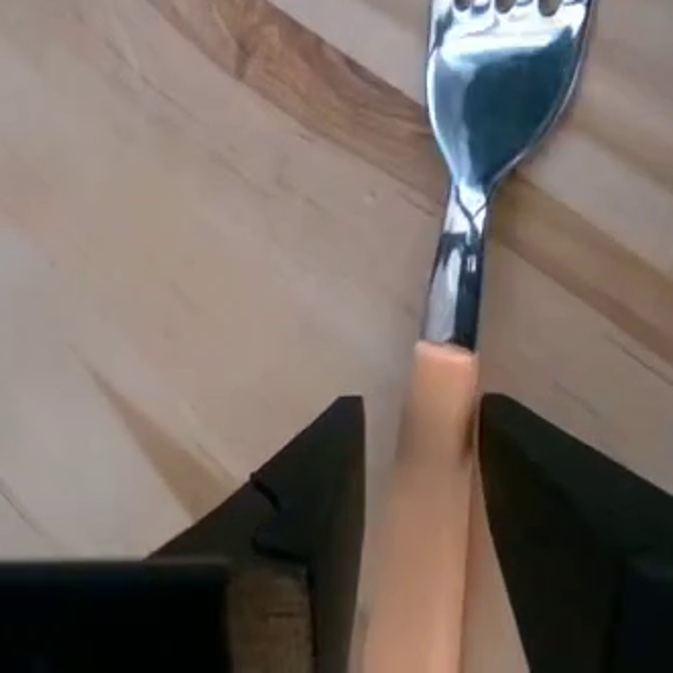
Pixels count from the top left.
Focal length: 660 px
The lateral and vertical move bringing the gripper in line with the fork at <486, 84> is 0.007 meters to the right and 0.052 meters up.
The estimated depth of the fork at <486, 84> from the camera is 0.099 meters.
